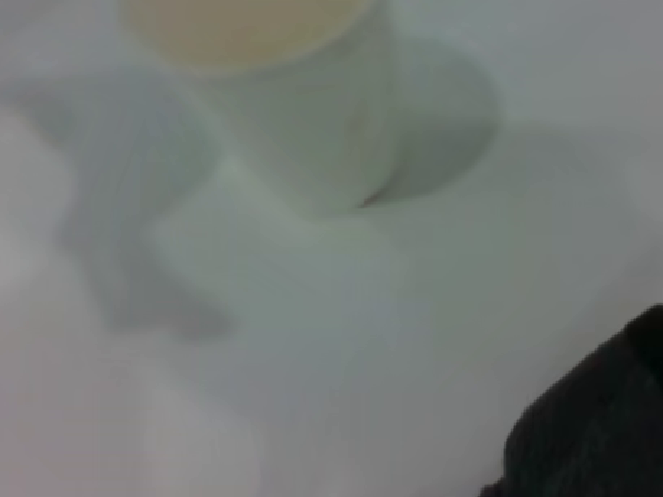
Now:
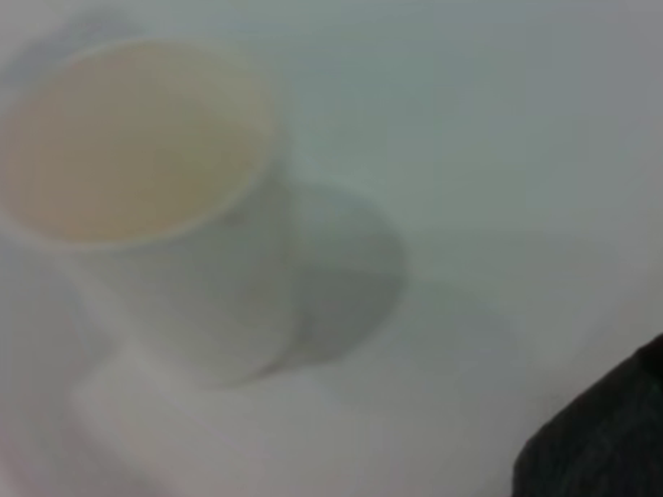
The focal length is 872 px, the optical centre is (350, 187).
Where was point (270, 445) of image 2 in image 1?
[380, 254]
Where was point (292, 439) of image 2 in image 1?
[400, 249]
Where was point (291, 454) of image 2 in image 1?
[399, 261]
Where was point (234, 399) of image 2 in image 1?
[347, 215]
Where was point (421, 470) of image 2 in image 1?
[518, 276]
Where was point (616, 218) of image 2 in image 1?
out of view
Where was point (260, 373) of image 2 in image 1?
[370, 193]
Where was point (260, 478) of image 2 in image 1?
[372, 281]
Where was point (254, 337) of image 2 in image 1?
[367, 156]
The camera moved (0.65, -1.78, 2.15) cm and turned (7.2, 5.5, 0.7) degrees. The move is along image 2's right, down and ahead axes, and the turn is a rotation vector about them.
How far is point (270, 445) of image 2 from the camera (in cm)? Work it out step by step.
In image 1: (380, 254)
Lens distortion: small
With the camera's turn undone = (380, 254) rotated by (-7.2, -5.5, -0.7) degrees = (297, 366)
Shift in y = 366 - 445 = -79 px
Pixels from centre = 366 - 187 = 179 px
Depth = (focal length × move down - pixels from centre × move ahead) / shift = (872 × (-1.78) - 179 × 2.15) / (-79) = (-1552.16 - 384.85) / (-79) = -1937.01 / (-79) = 24.5 cm
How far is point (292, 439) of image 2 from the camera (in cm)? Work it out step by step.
In image 1: (400, 249)
Lens distortion: small
With the camera's turn undone = (400, 249) rotated by (-7.2, -5.5, -0.7) degrees = (318, 361)
Shift in y = 361 - 439 = -78 px
Pixels from centre = 361 - 187 = 174 px
Depth = (focal length × move down - pixels from centre × move ahead) / shift = (872 × (-1.78) - 174 × 2.15) / (-78) = (-1552.16 - 374.1) / (-78) = -1926.26 / (-78) = 24.7 cm
